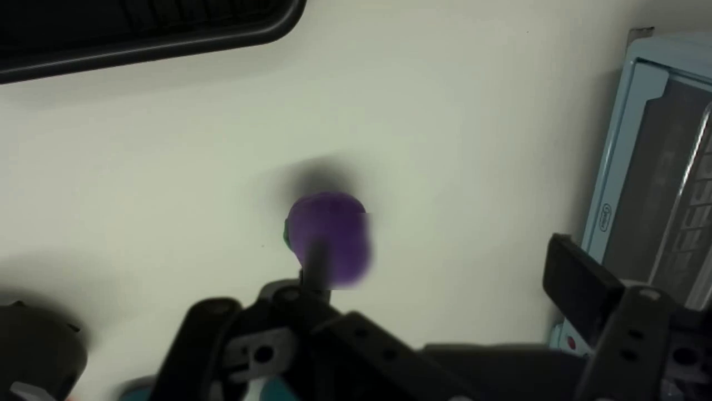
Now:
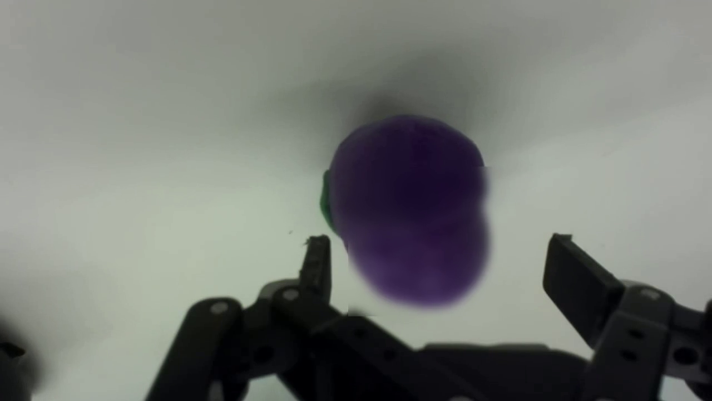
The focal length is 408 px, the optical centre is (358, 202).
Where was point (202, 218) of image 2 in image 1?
[206, 242]
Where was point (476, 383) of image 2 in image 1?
on the gripper
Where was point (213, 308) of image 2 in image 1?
on the gripper
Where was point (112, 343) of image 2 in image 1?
[141, 320]
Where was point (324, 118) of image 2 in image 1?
[280, 188]
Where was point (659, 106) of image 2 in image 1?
[454, 181]
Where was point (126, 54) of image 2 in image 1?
[167, 157]
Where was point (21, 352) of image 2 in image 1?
[77, 329]
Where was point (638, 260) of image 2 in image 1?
[457, 256]
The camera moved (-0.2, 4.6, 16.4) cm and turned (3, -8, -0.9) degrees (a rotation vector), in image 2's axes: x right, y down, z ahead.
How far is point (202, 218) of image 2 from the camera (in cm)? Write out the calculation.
Same point in image 1: (206, 242)
Lens distortion: small
With the camera's turn undone = (206, 242) rotated by (-3, 8, 0.9) degrees = (267, 260)
Disparity in x = 267 - 202 = 65 px
Pixels from centre = 267 - 358 = -91 px
Depth = (focal length * move right - pixels from centre * move ahead) / disparity = (408 * (-0.2) - (-91) * 16.4) / 65 = (-81.6 - (-1492.4)) / 65 = 1410.8 / 65 = 21.7 cm
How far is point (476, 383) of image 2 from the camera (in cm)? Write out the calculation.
Same point in image 1: it moves with the camera, so can't triangulate
Estimated depth ~ 8.5 cm
